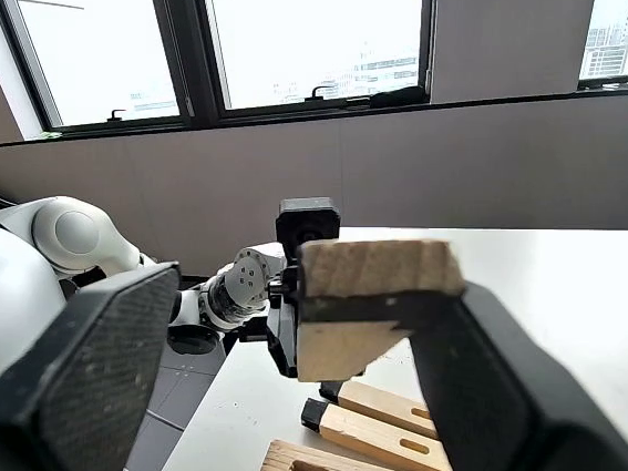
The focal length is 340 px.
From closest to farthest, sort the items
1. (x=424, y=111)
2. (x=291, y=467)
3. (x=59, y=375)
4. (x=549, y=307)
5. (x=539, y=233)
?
(x=59, y=375)
(x=291, y=467)
(x=549, y=307)
(x=539, y=233)
(x=424, y=111)

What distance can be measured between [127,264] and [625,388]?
610 millimetres

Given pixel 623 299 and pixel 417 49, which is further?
pixel 417 49

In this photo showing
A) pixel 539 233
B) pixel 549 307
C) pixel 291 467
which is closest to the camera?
pixel 291 467

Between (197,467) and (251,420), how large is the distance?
0.08 metres

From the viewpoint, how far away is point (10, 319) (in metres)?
0.21

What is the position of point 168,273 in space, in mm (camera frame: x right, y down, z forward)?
(-41, 11, 92)

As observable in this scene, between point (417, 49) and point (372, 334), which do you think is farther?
point (417, 49)

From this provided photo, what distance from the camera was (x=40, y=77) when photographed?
1801 mm

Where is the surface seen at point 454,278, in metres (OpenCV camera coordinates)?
(0.031, 0.010, 0.077)

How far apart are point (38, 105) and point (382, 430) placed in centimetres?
237.3

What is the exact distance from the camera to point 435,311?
78 millimetres

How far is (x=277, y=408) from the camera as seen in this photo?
1.417ft

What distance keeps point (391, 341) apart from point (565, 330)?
0.56 meters

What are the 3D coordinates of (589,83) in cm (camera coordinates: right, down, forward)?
(95.1, -52.2, 124.0)

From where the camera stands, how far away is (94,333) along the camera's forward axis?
0.06 meters

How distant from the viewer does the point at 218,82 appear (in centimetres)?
163.7

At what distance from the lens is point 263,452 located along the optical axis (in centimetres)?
38.1

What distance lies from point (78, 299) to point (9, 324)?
0.21m

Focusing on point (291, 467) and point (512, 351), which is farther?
point (291, 467)

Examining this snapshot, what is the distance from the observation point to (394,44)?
1393 mm

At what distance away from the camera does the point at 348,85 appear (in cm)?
150.3

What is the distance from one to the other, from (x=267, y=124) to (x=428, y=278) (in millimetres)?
1489
